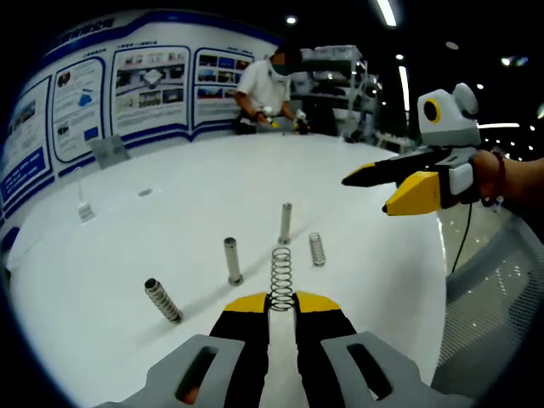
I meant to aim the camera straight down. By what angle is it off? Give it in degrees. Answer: 61
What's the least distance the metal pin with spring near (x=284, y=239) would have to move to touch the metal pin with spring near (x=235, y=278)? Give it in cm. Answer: 7.6
